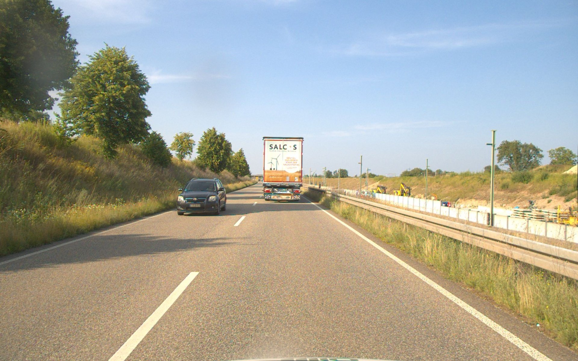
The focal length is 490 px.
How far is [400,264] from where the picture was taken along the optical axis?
29.4 feet

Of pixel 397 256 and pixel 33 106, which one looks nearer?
pixel 397 256

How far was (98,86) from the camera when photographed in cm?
3180

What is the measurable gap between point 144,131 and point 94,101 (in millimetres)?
3659

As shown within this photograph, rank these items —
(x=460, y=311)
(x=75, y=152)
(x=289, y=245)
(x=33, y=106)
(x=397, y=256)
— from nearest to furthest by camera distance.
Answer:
(x=460, y=311), (x=397, y=256), (x=289, y=245), (x=33, y=106), (x=75, y=152)

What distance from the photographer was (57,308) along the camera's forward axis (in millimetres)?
5825

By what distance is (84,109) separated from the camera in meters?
33.5

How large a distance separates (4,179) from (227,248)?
11544mm

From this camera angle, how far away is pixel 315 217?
19.8m

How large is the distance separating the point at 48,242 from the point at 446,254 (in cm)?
889

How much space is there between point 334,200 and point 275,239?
1266 centimetres

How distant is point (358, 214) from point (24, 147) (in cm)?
1556

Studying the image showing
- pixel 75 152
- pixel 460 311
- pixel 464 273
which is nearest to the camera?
pixel 460 311

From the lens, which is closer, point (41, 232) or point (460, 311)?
point (460, 311)

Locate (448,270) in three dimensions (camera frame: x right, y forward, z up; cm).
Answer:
(254, 797, -145)

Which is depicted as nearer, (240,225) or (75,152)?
(240,225)

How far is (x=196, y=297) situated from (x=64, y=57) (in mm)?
16699

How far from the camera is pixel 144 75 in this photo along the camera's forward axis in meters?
34.6

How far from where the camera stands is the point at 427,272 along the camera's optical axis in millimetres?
8031

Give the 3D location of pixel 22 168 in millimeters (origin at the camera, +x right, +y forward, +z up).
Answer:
(-11489, 20556, 372)

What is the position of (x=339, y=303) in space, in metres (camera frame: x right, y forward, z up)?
(0.58, 6.08, -1.51)

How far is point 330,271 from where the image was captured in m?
8.20

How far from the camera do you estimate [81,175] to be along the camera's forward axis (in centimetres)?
2430
